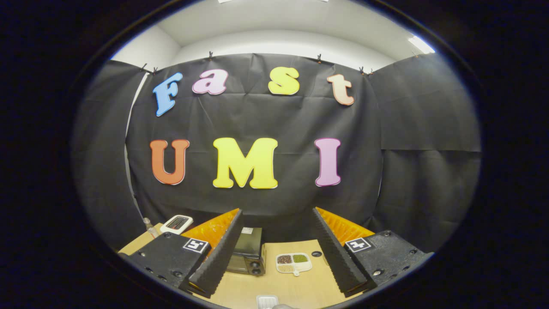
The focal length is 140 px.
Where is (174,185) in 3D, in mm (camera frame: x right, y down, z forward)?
(-614, 197, 628)

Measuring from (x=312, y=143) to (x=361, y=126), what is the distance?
39.0cm

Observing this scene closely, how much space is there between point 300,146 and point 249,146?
27.1 centimetres

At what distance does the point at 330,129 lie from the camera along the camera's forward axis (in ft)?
2.472

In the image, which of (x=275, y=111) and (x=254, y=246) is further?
(x=275, y=111)

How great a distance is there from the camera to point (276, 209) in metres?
0.699

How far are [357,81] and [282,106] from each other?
712mm

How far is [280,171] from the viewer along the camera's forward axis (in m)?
0.722

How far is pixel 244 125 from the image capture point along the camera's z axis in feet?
2.332

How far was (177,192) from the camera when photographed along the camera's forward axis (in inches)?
24.68

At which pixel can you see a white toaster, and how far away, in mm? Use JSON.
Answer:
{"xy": [176, 223], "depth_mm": 478}

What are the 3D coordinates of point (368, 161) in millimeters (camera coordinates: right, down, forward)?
(589, 37, 769)

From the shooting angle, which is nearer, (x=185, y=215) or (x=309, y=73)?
(x=185, y=215)

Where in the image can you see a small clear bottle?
[149,225]

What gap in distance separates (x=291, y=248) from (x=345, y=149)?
71.6cm

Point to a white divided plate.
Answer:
(294, 262)

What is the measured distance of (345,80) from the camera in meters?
0.780

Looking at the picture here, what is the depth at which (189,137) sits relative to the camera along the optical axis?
659 millimetres

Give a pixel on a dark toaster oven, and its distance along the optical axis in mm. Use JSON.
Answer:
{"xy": [248, 255], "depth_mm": 331}

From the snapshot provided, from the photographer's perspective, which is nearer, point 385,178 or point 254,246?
point 254,246

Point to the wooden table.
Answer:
[300, 287]

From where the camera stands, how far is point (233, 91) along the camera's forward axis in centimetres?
69.6
